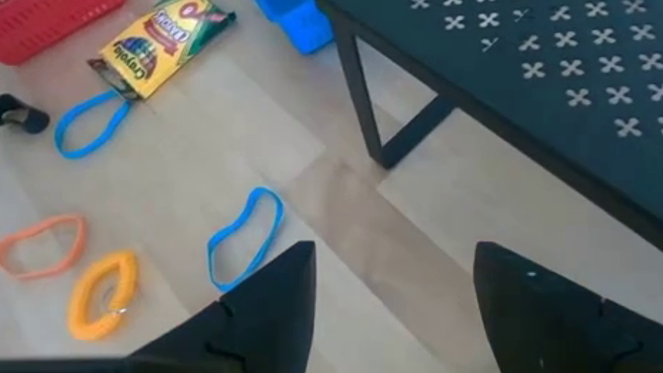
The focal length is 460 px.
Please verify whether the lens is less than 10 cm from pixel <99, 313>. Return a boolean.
False

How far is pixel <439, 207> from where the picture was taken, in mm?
~288 mm.

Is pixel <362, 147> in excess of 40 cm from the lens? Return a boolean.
False

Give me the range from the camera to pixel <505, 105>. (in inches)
~5.4 in.

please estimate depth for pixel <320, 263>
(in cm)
~29.2 cm.

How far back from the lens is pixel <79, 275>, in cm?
~33.3 cm.

